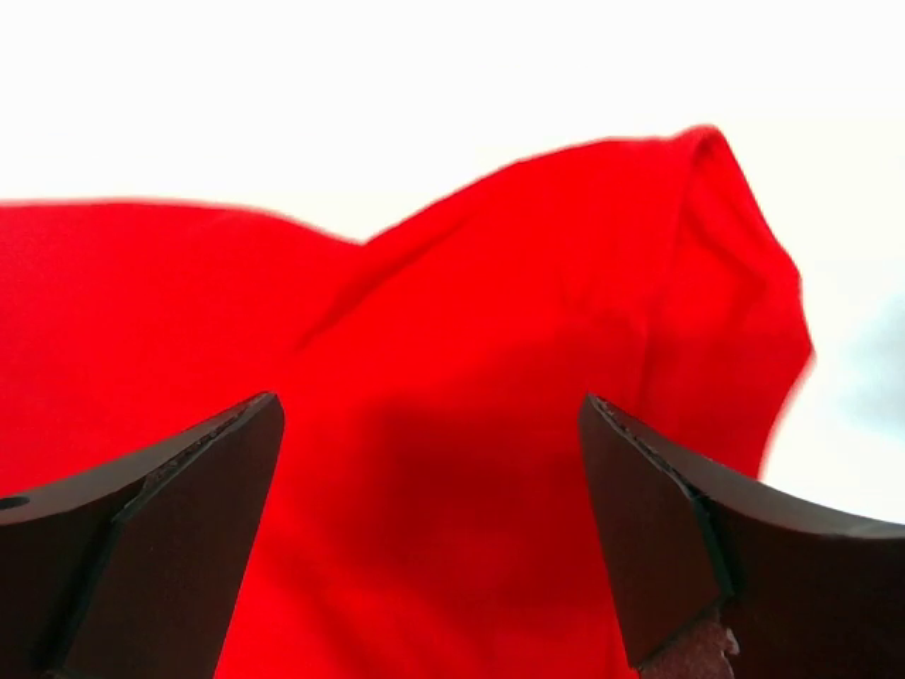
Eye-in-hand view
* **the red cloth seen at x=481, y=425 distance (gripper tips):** 5.9 centimeters
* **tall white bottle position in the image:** can't see any tall white bottle
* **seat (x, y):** seat not visible
